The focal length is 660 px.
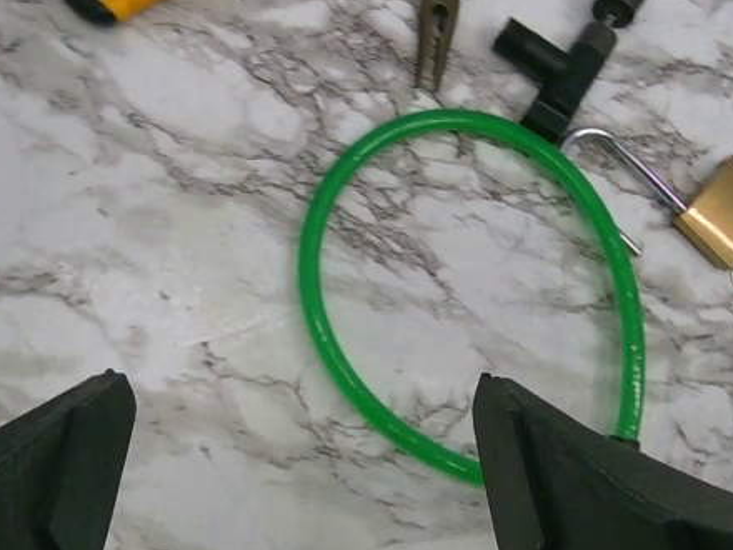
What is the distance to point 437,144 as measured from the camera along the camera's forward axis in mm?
383

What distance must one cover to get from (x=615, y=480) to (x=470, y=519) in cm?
28.4

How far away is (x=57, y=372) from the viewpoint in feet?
1.045

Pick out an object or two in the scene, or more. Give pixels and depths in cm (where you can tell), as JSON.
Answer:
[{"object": "brass padlock", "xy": [727, 209], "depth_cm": 39.7}, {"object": "green cable lock", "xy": [327, 202]}]

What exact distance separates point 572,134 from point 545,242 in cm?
6.7

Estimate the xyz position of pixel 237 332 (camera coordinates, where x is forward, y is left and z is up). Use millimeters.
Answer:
(341, 68, -30)

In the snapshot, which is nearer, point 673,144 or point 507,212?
point 507,212

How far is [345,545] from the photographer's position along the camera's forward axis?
33.4cm

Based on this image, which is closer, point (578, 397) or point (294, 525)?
point (294, 525)

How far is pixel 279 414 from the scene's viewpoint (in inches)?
13.31

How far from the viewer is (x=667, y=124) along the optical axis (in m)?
0.418

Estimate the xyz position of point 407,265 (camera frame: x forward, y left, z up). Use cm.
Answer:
(36.7, -2.2, 0.5)

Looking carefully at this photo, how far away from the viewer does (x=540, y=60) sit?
38.5cm

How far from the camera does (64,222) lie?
0.332 meters

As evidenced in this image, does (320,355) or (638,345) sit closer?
(320,355)

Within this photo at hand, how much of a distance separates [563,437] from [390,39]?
0.327m

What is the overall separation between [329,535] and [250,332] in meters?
0.114

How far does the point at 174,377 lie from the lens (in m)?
0.330
